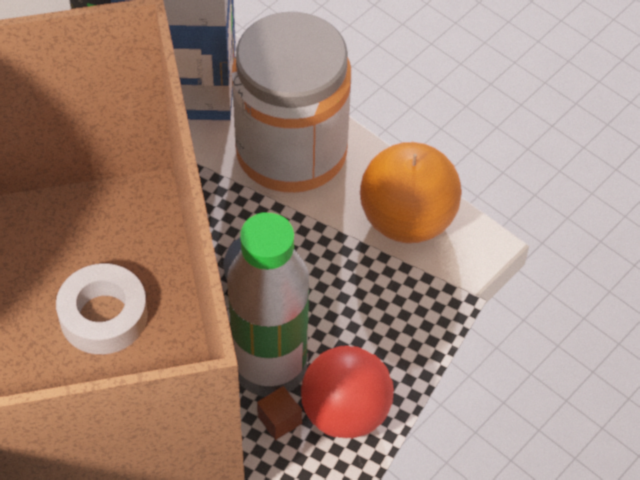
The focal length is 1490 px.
The depth of the ball @ 347,392 is 888 millimeters.
The estimated depth of the spot at 18,152 from the camera is 991 millimeters.
The spot at 482,112 lies at roughly 2220 millimeters from the camera.
The distance from the spot at 443,446 to the block @ 279,413 is 1027 millimeters.
From the spot at 482,112 to the bottle @ 269,306 it is 1409 millimeters.
The bottle @ 269,306 is at a depth of 856 millimeters.
From the viewpoint, the spot at 438,6 is farther than the block @ 279,413 by approximately 1419 millimeters.
